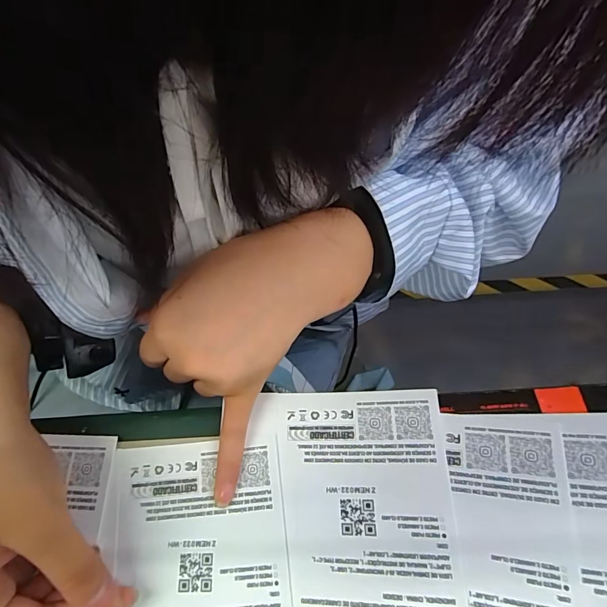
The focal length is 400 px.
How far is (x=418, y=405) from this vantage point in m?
0.205

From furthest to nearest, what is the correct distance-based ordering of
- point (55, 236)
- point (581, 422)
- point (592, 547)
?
point (581, 422), point (592, 547), point (55, 236)

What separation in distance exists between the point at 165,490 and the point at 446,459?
0.137m

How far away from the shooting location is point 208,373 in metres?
0.184

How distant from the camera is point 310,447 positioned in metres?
0.200

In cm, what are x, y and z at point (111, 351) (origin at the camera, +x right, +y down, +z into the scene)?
(-11.3, 2.9, 22.3)

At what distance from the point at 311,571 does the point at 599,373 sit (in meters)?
1.132

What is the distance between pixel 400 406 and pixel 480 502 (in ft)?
0.175

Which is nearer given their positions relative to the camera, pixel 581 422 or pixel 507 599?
pixel 507 599

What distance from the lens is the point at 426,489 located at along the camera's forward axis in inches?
7.30

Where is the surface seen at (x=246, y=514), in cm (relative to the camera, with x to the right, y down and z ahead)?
(-2.8, 10.3, 18.5)

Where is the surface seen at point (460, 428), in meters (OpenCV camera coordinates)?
(0.074, 0.062, 0.198)

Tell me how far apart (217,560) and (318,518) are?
51 mm

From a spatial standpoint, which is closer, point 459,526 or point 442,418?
point 459,526

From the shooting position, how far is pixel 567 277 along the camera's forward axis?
1.263 meters

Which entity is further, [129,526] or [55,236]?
[129,526]

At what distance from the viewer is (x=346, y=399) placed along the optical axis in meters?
0.212

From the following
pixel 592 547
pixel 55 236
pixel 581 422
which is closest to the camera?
pixel 55 236

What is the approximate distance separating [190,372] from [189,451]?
0.153 feet

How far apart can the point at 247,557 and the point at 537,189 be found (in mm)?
268

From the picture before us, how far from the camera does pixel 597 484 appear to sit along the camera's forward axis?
17.8cm

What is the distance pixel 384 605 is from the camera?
0.539 feet

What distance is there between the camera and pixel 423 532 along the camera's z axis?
0.578 ft
